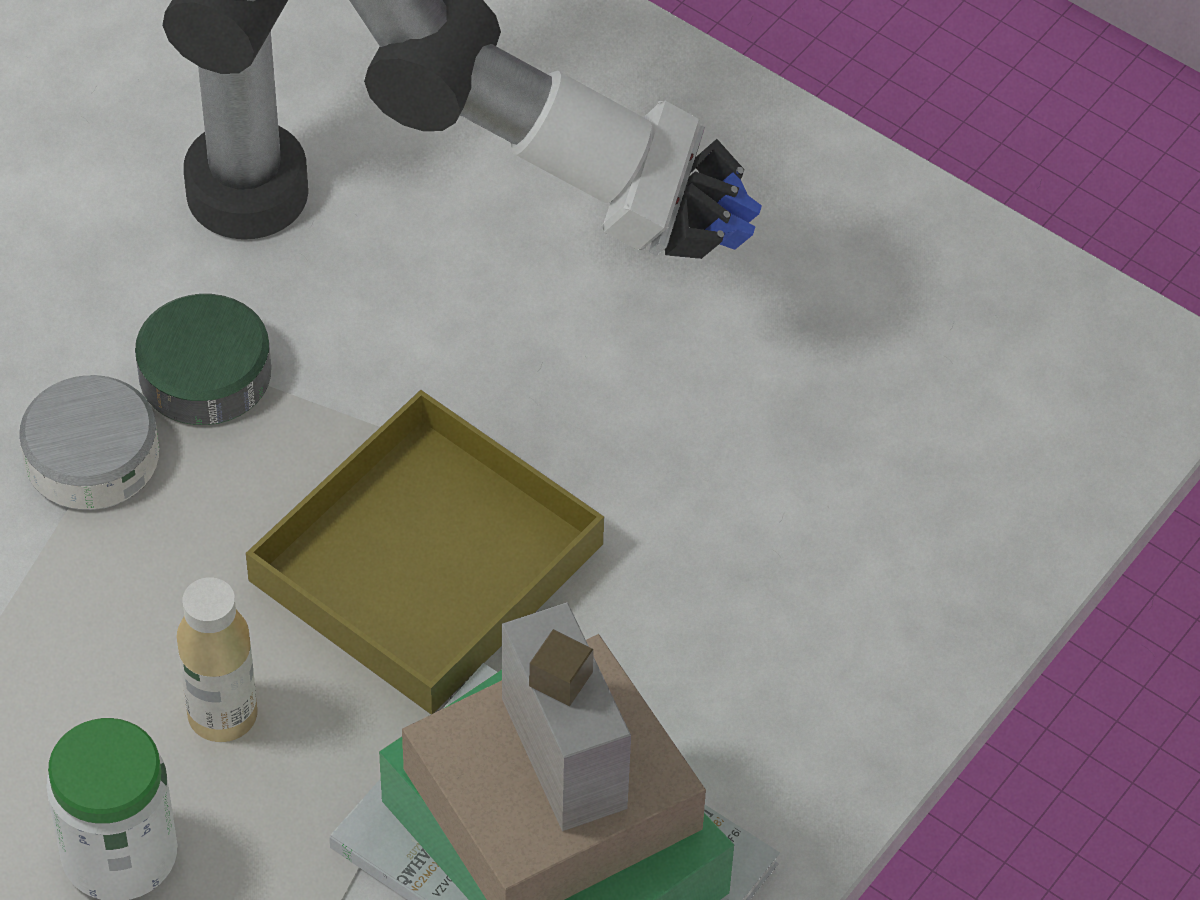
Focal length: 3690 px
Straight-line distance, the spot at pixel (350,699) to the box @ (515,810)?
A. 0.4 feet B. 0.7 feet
B.
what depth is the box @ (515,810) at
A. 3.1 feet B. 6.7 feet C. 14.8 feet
B.
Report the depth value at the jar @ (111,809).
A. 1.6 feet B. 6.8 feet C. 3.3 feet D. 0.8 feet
B.
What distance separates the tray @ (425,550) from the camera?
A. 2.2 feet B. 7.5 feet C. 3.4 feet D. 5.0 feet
B.
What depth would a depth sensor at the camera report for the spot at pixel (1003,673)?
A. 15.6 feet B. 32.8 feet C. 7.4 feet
C.
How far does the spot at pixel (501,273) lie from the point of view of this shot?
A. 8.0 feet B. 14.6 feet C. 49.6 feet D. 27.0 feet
A.
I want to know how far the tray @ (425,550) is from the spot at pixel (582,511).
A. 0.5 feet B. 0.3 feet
B.
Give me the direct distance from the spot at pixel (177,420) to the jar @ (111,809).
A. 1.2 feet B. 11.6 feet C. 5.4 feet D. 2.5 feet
A.
